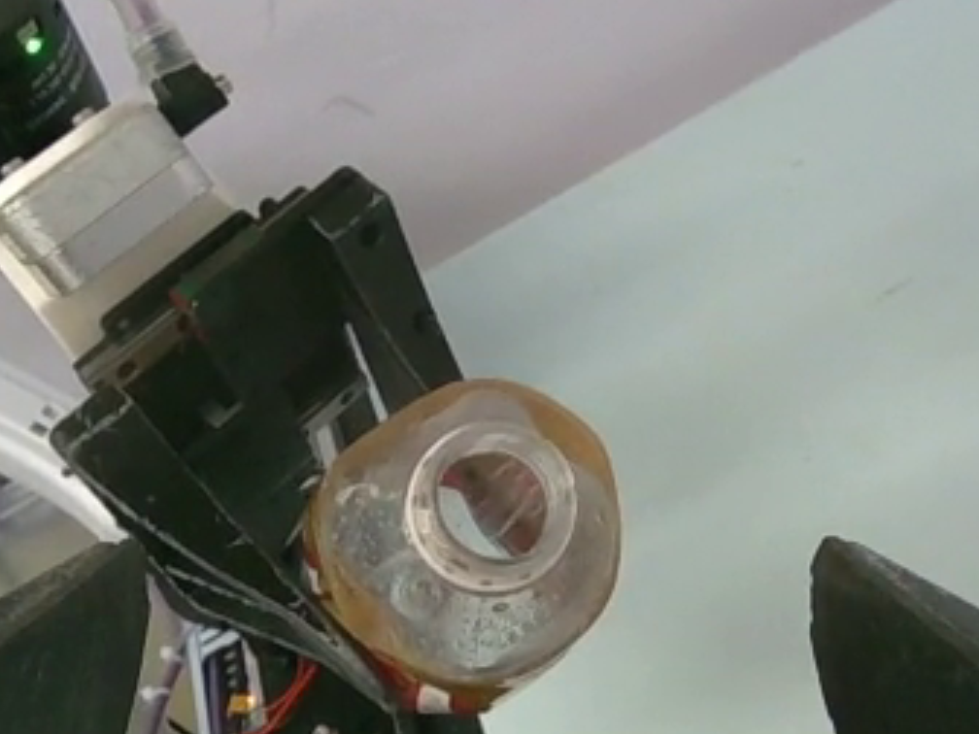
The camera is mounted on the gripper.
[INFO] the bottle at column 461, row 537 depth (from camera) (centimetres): 21.8
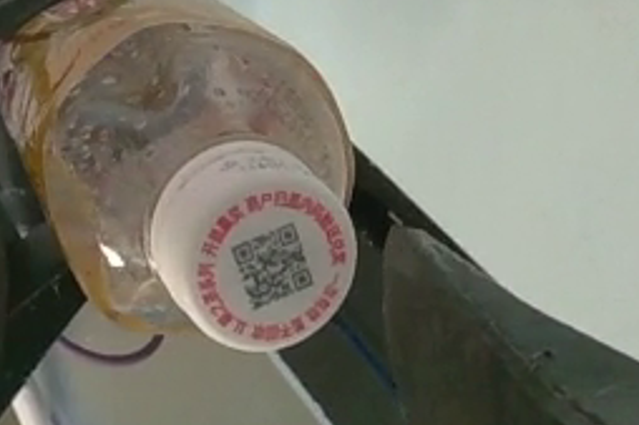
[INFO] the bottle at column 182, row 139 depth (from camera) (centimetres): 17.5
